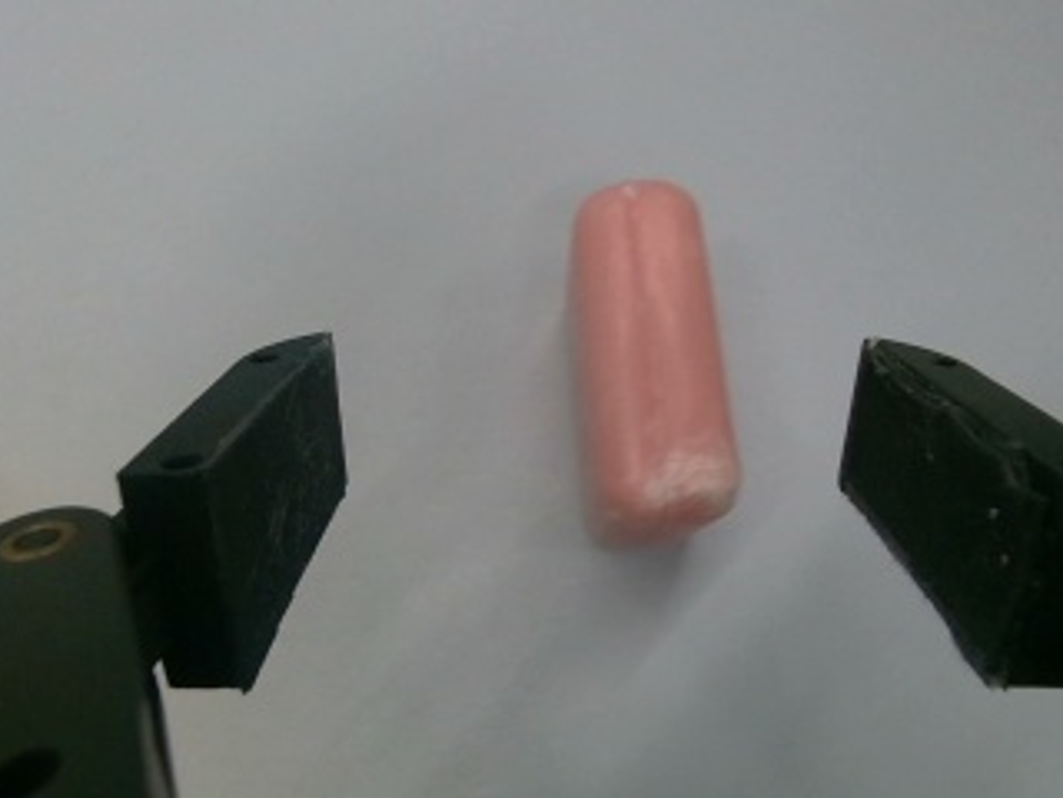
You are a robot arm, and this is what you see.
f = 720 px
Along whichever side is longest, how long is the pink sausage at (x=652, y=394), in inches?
3.0
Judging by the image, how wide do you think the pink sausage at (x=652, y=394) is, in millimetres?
30
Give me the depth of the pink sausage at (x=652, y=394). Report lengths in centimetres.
14.4
